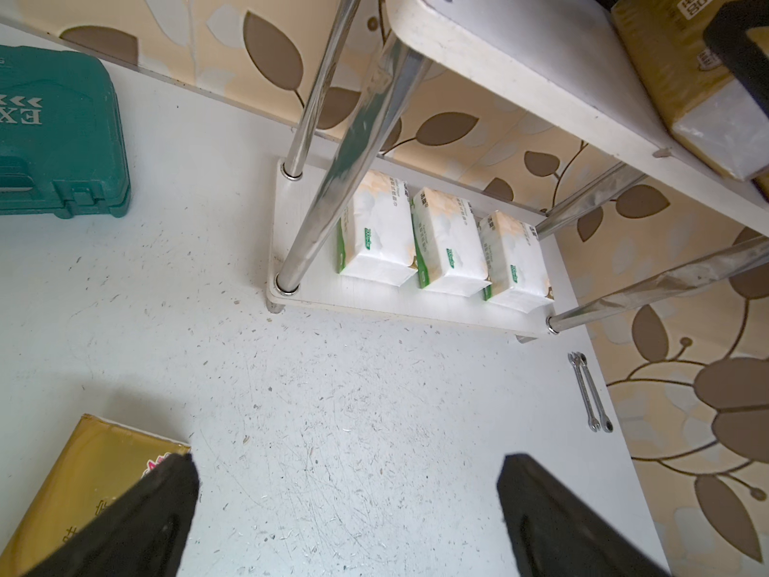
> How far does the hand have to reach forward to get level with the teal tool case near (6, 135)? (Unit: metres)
0.28 m
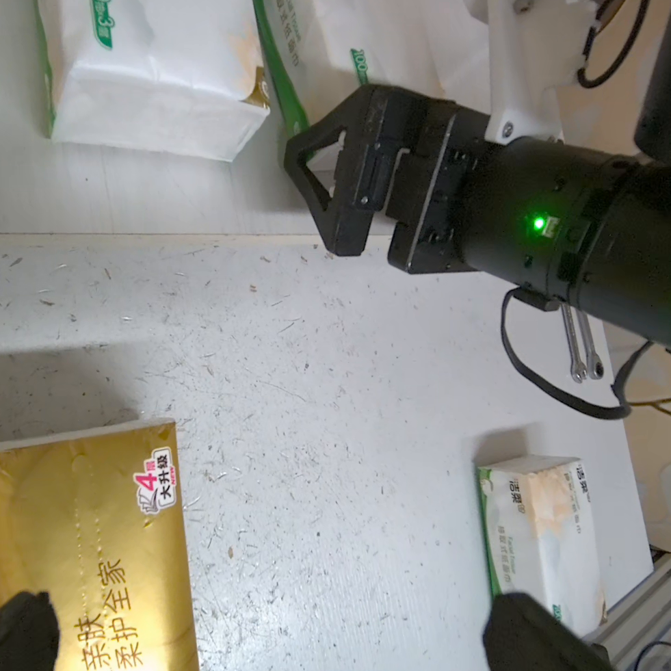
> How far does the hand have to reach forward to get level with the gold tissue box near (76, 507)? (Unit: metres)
0.08 m
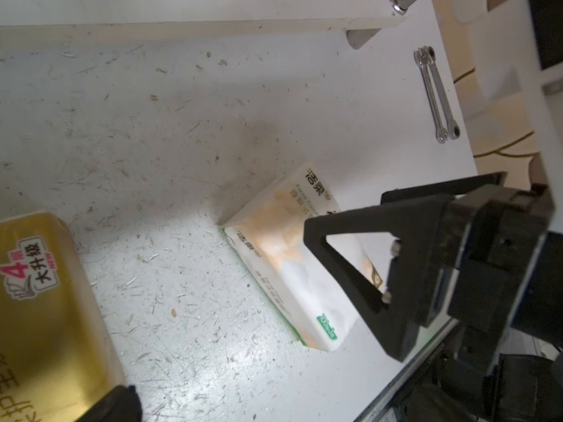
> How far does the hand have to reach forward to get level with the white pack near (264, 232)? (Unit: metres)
0.14 m
